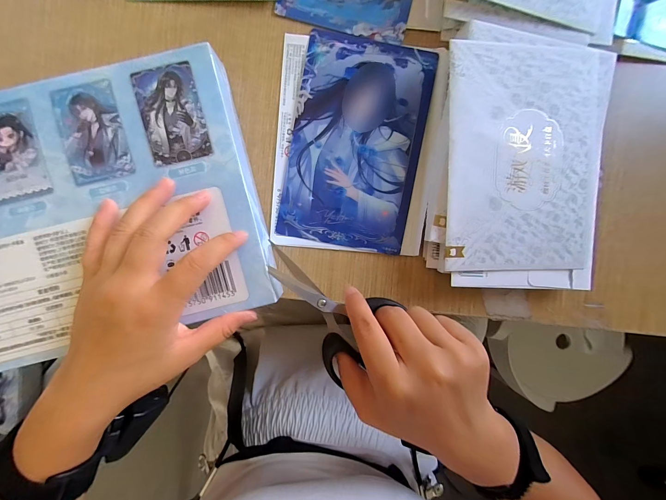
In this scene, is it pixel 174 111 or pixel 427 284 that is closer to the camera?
pixel 174 111

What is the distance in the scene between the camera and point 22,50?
23.6cm

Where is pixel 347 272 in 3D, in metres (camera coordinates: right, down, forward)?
(0.012, 0.020, 0.255)

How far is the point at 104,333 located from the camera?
171 millimetres

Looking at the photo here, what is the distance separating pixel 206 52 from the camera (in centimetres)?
20.3

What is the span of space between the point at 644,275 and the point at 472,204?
0.608 metres

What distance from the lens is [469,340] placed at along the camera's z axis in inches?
7.27

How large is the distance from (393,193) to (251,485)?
11.69 inches

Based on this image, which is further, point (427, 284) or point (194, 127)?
point (427, 284)

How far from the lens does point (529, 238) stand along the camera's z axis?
0.775ft

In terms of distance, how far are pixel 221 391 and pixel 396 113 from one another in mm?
412

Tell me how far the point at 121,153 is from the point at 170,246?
73mm

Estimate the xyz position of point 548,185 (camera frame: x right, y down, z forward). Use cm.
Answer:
(17.4, -5.2, 23.4)

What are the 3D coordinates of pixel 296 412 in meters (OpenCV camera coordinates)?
(-0.044, 0.194, 0.346)

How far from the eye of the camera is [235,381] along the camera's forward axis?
39.3cm

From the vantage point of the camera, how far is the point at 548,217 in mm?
235

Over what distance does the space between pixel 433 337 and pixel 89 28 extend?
358 mm

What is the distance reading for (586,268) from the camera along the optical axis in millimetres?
245

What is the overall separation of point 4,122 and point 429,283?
33.8 centimetres

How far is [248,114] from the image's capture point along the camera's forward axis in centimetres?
24.5

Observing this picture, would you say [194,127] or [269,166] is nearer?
[194,127]
